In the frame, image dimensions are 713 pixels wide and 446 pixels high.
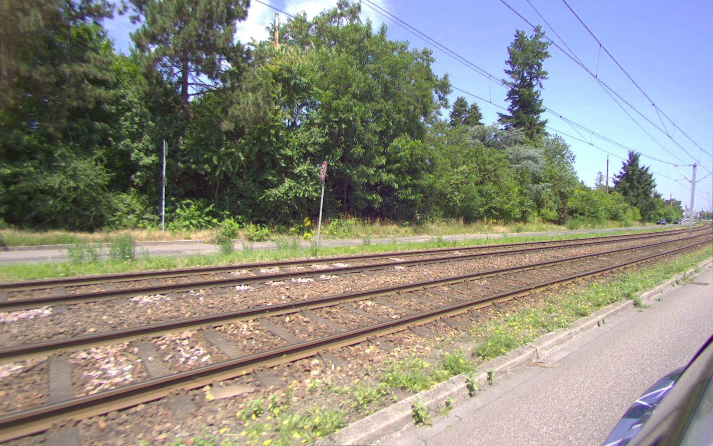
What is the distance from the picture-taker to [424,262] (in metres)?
10.5

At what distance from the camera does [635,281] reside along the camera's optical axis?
8.13m

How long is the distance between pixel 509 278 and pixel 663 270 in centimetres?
486

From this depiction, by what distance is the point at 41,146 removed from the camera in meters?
13.4

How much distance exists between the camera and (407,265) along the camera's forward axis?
32.8 ft

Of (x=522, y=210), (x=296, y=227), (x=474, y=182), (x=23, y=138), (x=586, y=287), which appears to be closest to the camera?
(x=586, y=287)

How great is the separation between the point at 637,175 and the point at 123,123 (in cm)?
9346

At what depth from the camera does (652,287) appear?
25.2 feet

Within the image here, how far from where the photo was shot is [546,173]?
135 feet

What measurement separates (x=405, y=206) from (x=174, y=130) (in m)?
14.9

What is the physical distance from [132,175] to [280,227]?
7.11 m

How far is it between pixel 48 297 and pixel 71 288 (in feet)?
2.06

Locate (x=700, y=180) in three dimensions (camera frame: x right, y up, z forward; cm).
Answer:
(3693, 392, 3901)

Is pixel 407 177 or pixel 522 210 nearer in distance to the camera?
pixel 407 177

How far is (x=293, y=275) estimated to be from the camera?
777cm

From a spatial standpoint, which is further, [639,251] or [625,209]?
[625,209]

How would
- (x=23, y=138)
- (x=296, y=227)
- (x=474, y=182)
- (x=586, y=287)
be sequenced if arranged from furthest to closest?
1. (x=474, y=182)
2. (x=296, y=227)
3. (x=23, y=138)
4. (x=586, y=287)

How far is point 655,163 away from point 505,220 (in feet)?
224

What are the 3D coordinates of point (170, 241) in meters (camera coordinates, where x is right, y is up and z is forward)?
(-7.14, -0.86, 14.52)

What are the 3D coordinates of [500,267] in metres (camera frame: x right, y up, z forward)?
(4.25, -1.32, 10.51)

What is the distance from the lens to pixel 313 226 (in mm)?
20846

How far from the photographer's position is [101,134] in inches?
589

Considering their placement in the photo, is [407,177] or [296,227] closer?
[296,227]
